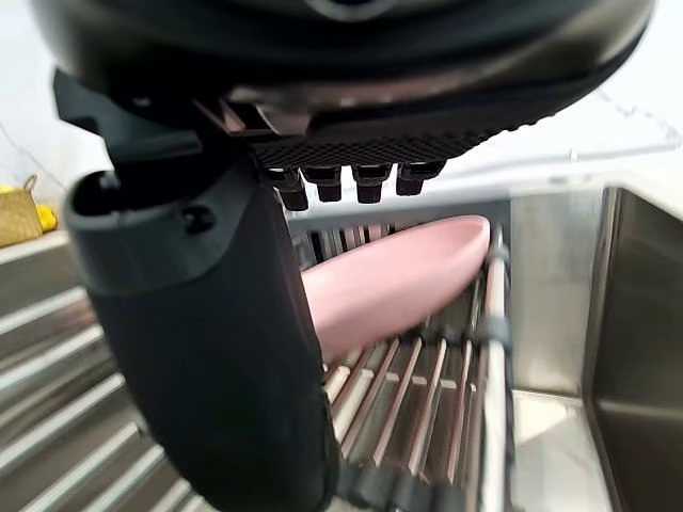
**Please give distance of the surface at (424, 234) from the surface at (228, 54). In inches, please. Digits only.**
9.1

**Please give distance of the surface at (84, 354) from the surface at (140, 440). In inches, please. Digits only.**
2.8

**Please give distance of the surface at (664, 89) from the surface at (559, 472). In inches, please. Digits only.**
14.6

**Which is at a greater distance from the camera, the surface at (228, 54) or the surface at (559, 472)?**
surface at (559, 472)

**From the camera, how far is the surface at (664, 89)? In inches, please. Digits only.**
12.4

**How far back from the lens is the surface at (140, 440)? In inches, please. Digits only.**
7.5

